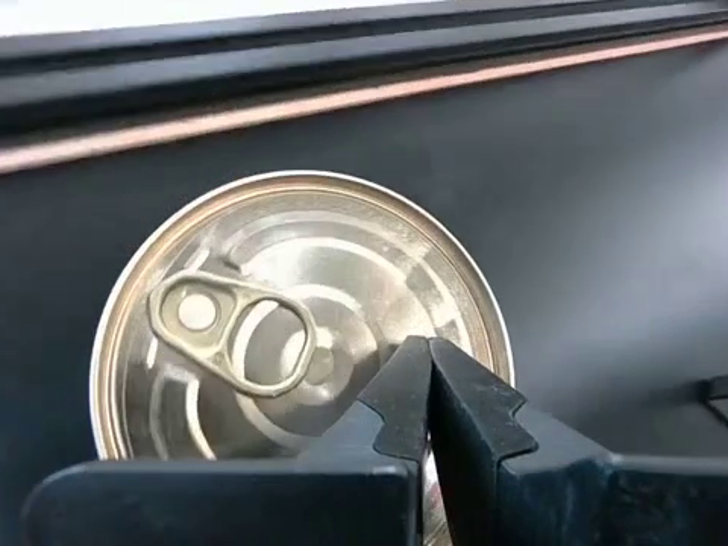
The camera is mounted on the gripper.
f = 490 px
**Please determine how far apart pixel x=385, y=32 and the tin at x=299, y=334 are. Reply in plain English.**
Around 4.8 in.

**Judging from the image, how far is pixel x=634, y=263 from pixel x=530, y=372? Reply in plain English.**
Just about 2.9 in.

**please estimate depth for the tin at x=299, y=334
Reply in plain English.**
4.5 in.

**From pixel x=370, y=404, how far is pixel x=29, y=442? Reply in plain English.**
3.5 in

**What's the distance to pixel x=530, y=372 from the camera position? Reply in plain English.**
I'd estimate 6.5 in.

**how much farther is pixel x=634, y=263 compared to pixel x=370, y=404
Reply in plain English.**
Estimated 4.9 in.

